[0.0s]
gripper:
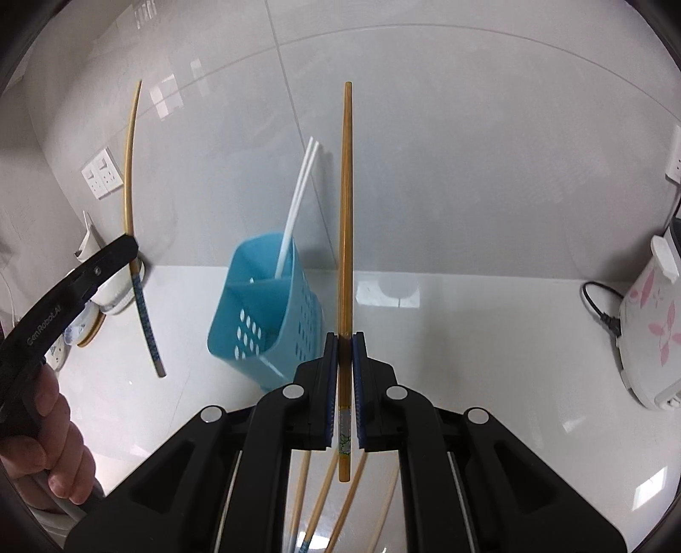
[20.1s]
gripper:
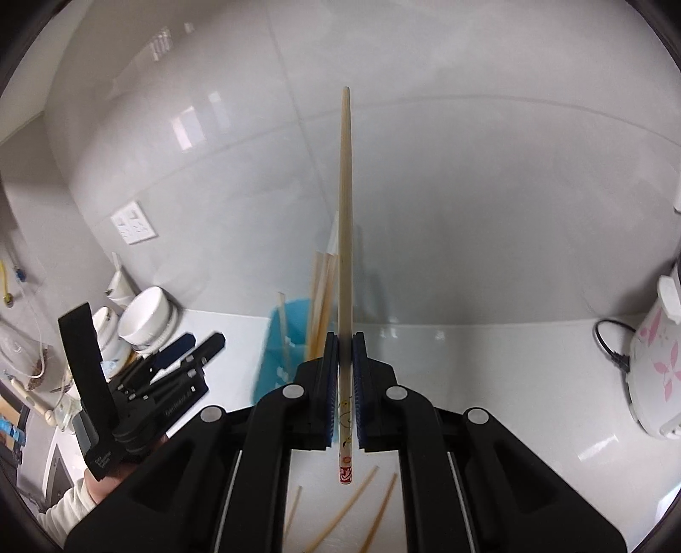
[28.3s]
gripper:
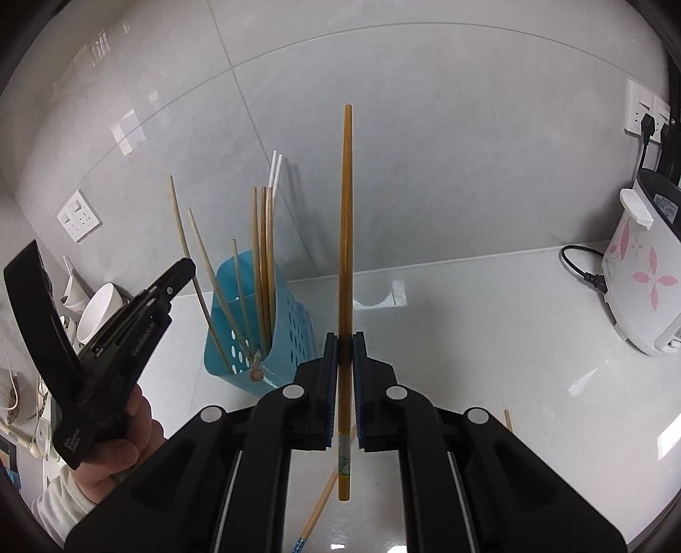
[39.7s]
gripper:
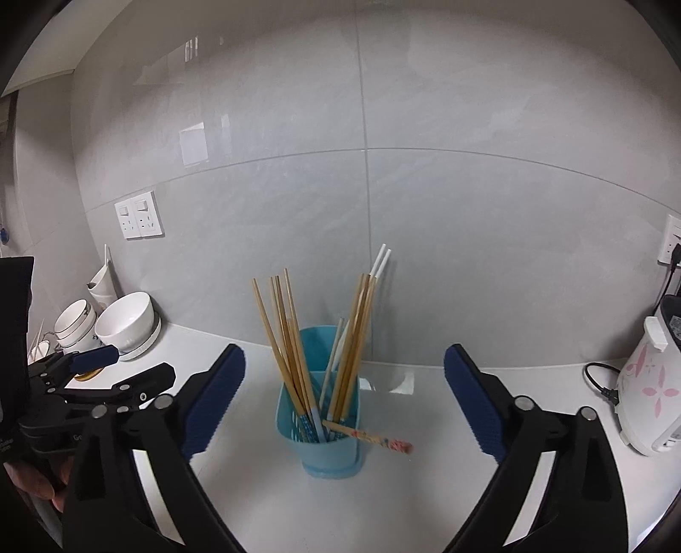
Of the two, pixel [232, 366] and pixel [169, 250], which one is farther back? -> pixel [169, 250]
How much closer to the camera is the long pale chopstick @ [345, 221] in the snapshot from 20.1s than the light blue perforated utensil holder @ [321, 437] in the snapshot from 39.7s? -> 13.0 centimetres
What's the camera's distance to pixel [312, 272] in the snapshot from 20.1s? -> 39.9 centimetres
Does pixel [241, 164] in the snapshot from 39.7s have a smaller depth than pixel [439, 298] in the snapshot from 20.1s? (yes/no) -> yes
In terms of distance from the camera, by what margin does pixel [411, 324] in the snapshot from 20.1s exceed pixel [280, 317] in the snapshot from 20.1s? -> 7.6 centimetres
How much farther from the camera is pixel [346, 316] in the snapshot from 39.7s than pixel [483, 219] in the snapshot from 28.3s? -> 6.6 centimetres
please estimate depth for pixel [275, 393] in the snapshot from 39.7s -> 39.4 centimetres
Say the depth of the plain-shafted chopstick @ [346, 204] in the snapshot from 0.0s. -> 13.4 centimetres
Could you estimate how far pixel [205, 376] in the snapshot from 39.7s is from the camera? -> 8.2 centimetres
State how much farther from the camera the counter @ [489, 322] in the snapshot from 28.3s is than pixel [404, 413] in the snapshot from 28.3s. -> 24.6 centimetres
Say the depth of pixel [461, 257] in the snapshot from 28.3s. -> 39.2 centimetres
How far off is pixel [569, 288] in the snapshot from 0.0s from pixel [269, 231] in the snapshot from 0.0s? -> 50.9 centimetres
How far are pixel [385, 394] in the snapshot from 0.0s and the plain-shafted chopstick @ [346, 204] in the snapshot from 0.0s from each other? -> 9.5 centimetres
